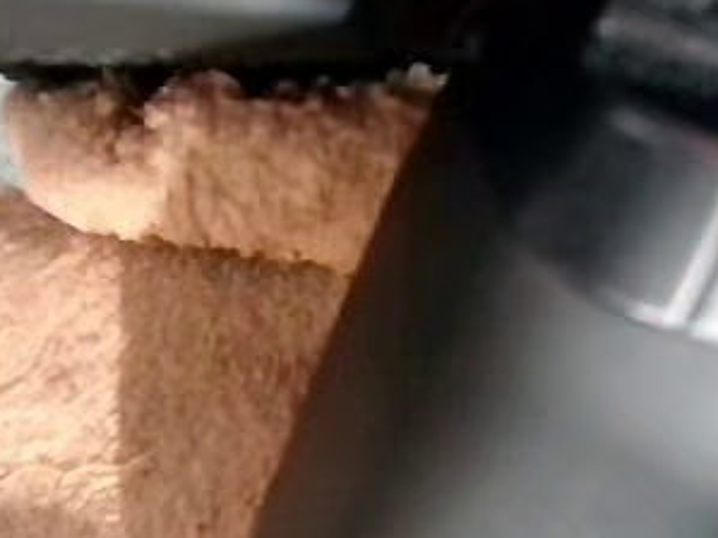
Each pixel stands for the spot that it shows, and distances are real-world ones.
point-to-point distance the spot at pixel (642, 3)–the spot at pixel (51, 359): 67mm
the spot at pixel (642, 3) distance from viewpoint: 57mm
measured depth of the spot at pixel (116, 282): 78mm
depth reading for the spot at pixel (51, 359): 80mm
dist the spot at pixel (222, 94) to the spot at pixel (169, 193): 11mm
direct distance the spot at pixel (116, 282)–the spot at pixel (366, 315): 30mm
